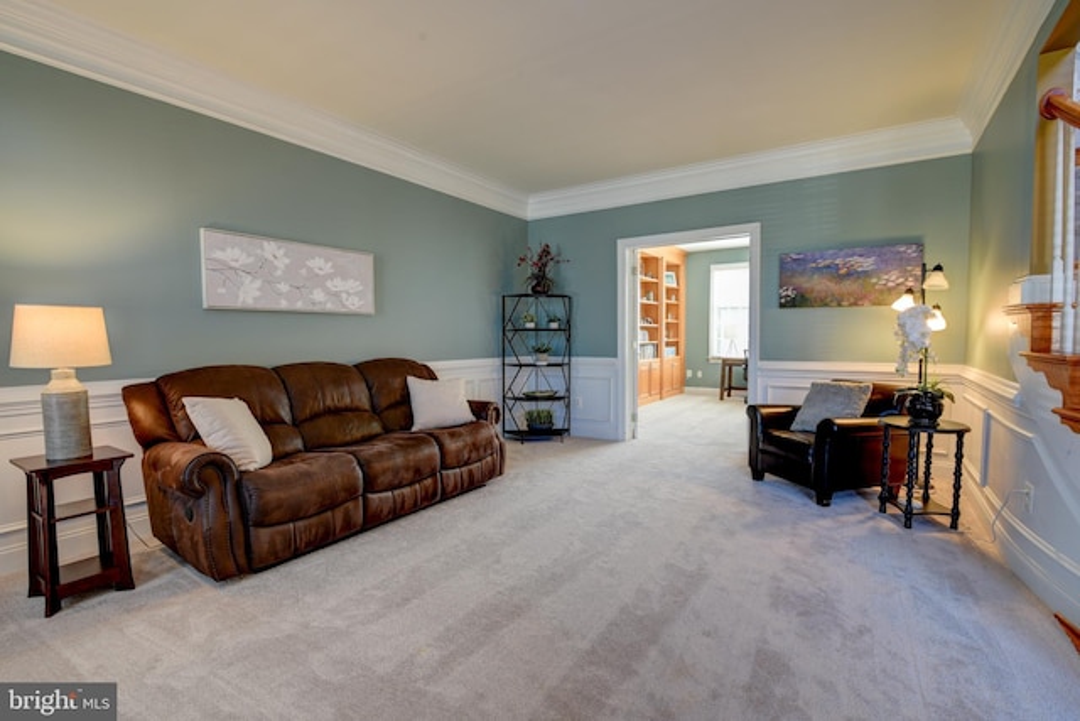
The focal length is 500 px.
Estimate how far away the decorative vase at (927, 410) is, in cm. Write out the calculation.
Opposite edges: (906, 408), (944, 408)
Physical size ≈ 23.4 cm
Apparent size = 944 − 906 = 38 px
Distance = focal length × physical size ÷ apparent size = 500 × 23.4 ÷ 38 = 307.9 cm
